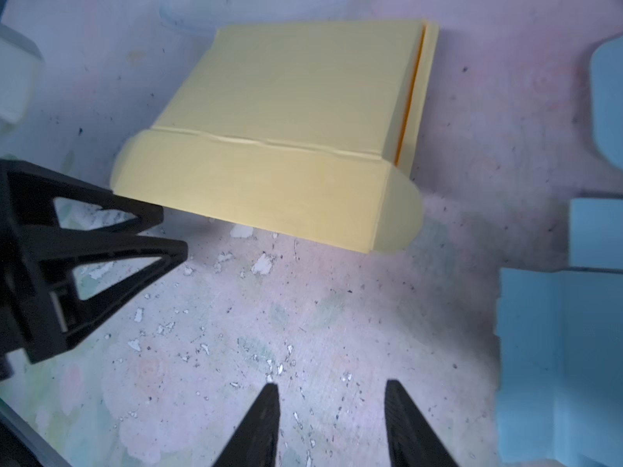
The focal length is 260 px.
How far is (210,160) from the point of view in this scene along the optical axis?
146 millimetres

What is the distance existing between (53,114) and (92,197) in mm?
247

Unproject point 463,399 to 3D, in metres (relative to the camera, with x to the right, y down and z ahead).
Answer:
(0.094, 0.096, 0.154)

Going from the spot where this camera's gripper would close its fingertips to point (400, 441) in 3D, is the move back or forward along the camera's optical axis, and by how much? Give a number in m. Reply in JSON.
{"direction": "back", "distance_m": 0.022}

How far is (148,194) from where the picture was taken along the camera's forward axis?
153 millimetres

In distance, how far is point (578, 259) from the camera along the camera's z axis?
135 mm

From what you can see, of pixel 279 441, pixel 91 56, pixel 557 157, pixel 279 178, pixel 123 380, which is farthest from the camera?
pixel 91 56

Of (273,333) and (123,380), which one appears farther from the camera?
(123,380)

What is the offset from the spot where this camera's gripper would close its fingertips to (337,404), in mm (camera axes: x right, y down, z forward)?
(13, 57, 87)

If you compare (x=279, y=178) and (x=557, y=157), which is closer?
(x=279, y=178)

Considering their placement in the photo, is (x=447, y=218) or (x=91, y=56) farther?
(x=91, y=56)

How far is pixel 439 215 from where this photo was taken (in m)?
0.175

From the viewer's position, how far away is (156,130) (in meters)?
0.165

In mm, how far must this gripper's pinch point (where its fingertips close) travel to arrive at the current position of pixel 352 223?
63

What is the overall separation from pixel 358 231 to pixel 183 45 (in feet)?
0.939

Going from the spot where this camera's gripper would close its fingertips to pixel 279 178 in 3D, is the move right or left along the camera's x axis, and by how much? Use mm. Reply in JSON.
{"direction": "left", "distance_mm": 20}

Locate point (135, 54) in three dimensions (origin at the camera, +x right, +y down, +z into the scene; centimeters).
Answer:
(-18.8, -18.0, 30.4)

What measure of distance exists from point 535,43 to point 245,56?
7.53 inches

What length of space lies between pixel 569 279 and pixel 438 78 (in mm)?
149

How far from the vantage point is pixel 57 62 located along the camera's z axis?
0.350 metres

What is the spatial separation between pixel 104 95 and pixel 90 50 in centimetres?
6.7

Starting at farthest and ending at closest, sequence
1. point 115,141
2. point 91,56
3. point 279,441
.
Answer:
point 91,56
point 115,141
point 279,441

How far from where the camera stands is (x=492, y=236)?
162 mm

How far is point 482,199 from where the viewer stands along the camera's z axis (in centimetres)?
16.7

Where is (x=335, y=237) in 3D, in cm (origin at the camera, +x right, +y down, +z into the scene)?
(1.1, 0.2, 11.4)

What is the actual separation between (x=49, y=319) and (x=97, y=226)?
0.601ft

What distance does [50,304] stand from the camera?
132 mm
